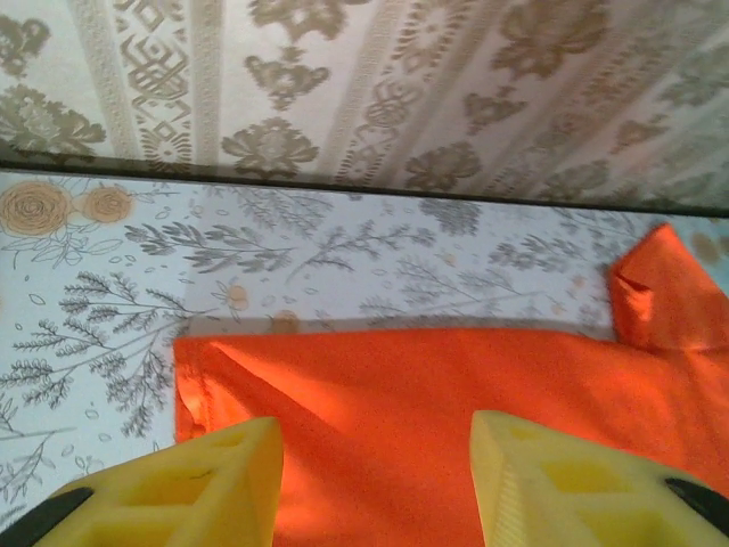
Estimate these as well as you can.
Question: How far is point (601, 179) from where the picture was taken?
(1) 18.8 centimeters
(2) 28.0 centimeters
(3) 41.8 centimeters
Answer: (3)

Question: distance camera point (491, 429)
(1) 8.1 centimeters
(2) 3.8 centimeters
(3) 17.1 centimeters
Answer: (1)

Question: How far back from the lens is point (163, 37)?
(1) 12.3 centimeters
(2) 22.5 centimeters
(3) 6.8 centimeters
(4) 41.0 centimeters
Answer: (2)

